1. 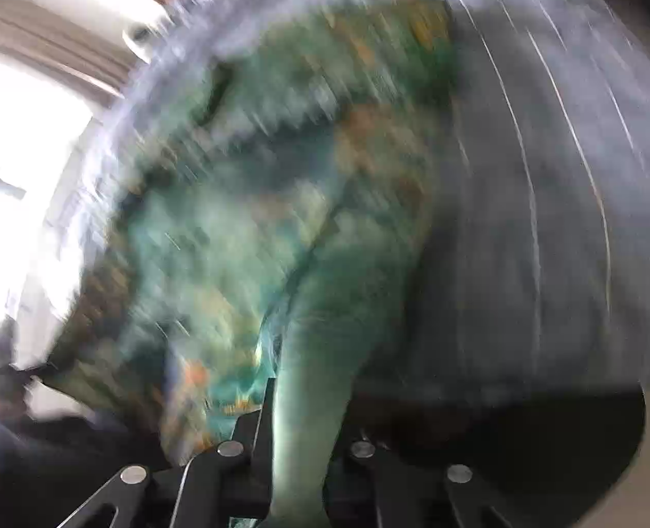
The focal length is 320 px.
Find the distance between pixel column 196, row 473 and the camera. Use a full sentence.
Looking through the camera, pixel column 196, row 473 is about 5.9 centimetres away.
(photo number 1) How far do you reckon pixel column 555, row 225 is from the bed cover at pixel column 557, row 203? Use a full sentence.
Measured point to point, pixel column 555, row 225 and the bed cover at pixel column 557, row 203 are 1.5 centimetres apart.
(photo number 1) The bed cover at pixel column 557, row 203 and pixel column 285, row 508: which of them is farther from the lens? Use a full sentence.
Checking the bed cover at pixel column 557, row 203 against pixel column 285, row 508, the farther from the camera turns out to be the bed cover at pixel column 557, row 203.
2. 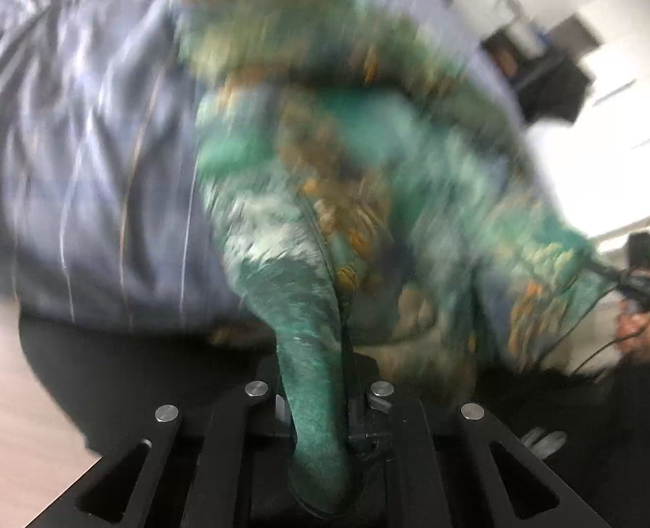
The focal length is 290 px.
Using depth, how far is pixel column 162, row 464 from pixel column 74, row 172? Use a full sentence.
The estimated distance from pixel column 74, row 172 to pixel column 162, row 464 is 19.4 centimetres.
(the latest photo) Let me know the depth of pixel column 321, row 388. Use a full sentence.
Pixel column 321, row 388 appears at a camera distance of 8.2 centimetres.
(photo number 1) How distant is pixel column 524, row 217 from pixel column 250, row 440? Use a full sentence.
From pixel column 250, row 440 to pixel column 524, row 217 it is 17.2 centimetres.
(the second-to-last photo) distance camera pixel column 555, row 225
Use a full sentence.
Measured from the camera, pixel column 555, row 225 is 14.1 centimetres away.
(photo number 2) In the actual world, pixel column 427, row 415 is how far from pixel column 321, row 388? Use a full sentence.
The distance separating pixel column 427, row 415 and pixel column 321, row 388 is roughly 3.3 centimetres.
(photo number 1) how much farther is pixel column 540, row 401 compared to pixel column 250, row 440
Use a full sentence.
Relative to the camera, pixel column 540, row 401 is deeper than pixel column 250, row 440 by 4.1 centimetres.
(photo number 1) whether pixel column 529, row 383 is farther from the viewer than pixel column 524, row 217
nope
